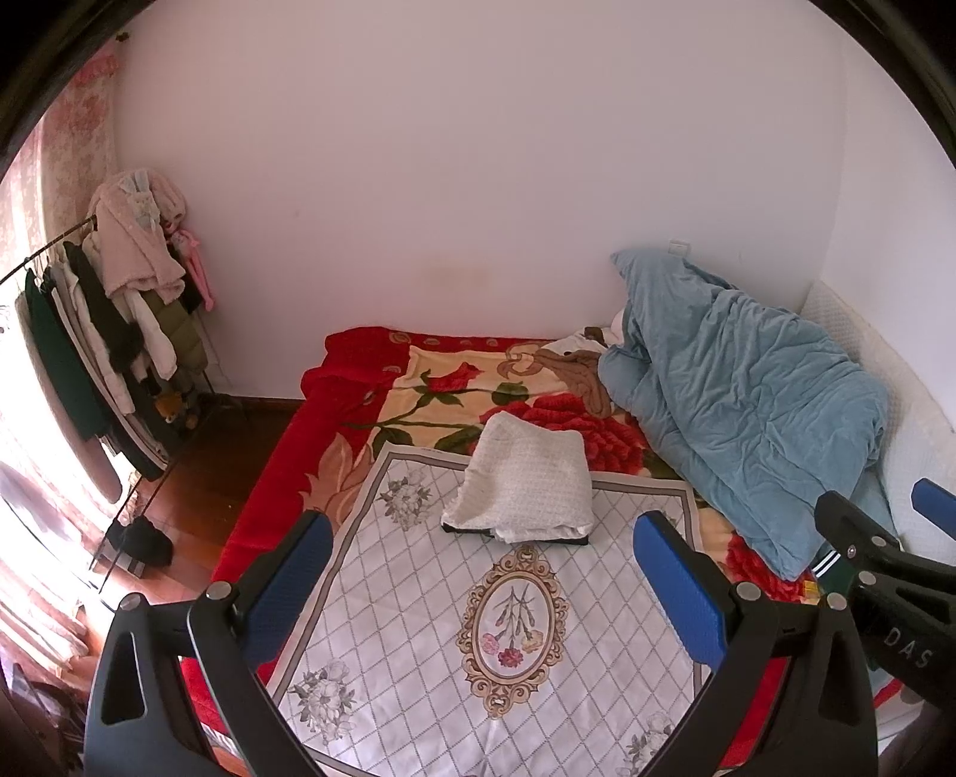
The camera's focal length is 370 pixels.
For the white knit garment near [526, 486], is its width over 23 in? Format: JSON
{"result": false}

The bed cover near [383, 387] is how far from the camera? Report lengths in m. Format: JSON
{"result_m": 1.263}

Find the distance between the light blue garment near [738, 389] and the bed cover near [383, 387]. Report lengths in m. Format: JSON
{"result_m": 1.152}

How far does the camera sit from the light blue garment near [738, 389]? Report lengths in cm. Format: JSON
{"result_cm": 86.7}

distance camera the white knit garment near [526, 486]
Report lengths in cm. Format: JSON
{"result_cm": 79.4}

